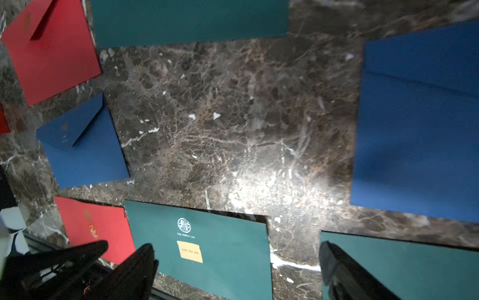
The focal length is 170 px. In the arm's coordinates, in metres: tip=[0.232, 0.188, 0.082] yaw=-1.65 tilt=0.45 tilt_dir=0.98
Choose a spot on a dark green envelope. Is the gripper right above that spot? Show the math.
Dark green envelope: pixel (421, 271)
Where the gripper would land: (268, 192)
Error right in the picture ~ 0.119 m
Error up in the picture ~ -0.039 m
Picture right, in the arm's axes = (cos(yaw), sin(yaw)) = (cos(-1.65), sin(-1.65)) = (-0.079, -0.997)
Picture up, in the arm's axes = (-sin(yaw), cos(yaw)) = (0.997, -0.079)
Move = error right * picture right + error up * picture up = 0.119 * (-0.079, -0.997) + (-0.039) * (0.997, -0.079) = (-0.048, -0.116) m
Target = tip + move = (0.232, 0.188) + (-0.048, -0.116) = (0.184, 0.072) m
Length of the move = sqrt((-0.048)**2 + (-0.116)**2) = 0.126 m
Lined up (within 0.02 m)? 0.126 >= 0.02, so no
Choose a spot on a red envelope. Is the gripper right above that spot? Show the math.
Red envelope: pixel (47, 38)
Where the gripper would land: (268, 192)
Error right in the picture ~ -0.316 m
Error up in the picture ~ 0.160 m
Picture right, in the arm's axes = (cos(yaw), sin(yaw)) = (cos(-1.65), sin(-1.65)) = (-0.079, -0.997)
Picture up, in the arm's axes = (-sin(yaw), cos(yaw)) = (0.997, -0.079)
Move = error right * picture right + error up * picture up = -0.316 * (-0.079, -0.997) + 0.160 * (0.997, -0.079) = (0.184, 0.302) m
Target = tip + move = (0.232, 0.188) + (0.184, 0.302) = (0.416, 0.490) m
Length of the move = sqrt(0.184**2 + 0.302**2) = 0.354 m
Lined up (within 0.02 m)? 0.354 >= 0.02, so no
